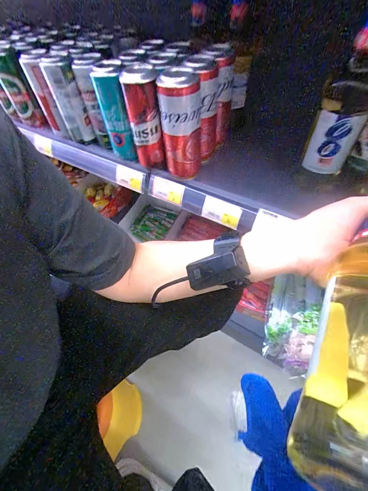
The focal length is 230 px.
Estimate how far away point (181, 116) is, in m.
0.352
